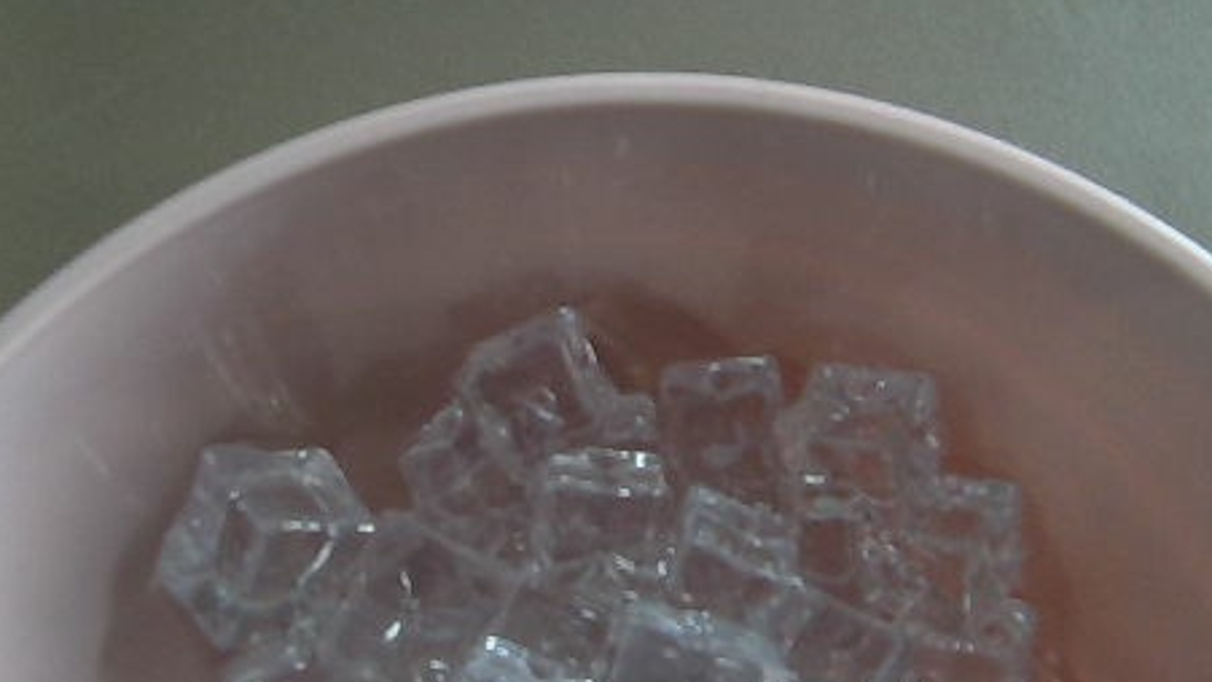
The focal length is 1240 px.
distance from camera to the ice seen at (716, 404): 193 mm.
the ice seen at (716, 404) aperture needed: 17 mm.
